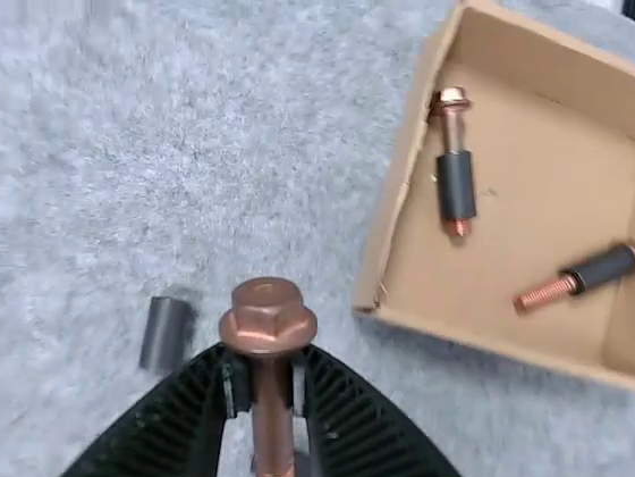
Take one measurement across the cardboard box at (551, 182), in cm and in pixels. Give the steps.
True size ≈ 14.8 cm
Endpoints: (504, 354), (589, 46)
Size in pixels = √((589 − 504)² + (354 − 46)²) = 320 px
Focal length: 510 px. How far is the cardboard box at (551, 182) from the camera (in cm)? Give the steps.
Distance = focal length × true size / size in pixels = 510 × 14.8 / 320 = 23.6 cm
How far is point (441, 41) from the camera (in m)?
0.229
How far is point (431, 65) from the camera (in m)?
0.233
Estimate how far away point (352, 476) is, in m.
0.088
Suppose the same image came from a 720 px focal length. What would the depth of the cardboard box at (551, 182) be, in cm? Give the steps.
Distance = focal length × true size / size in pixels = 720 × 14.8 / 320 = 33.3 cm
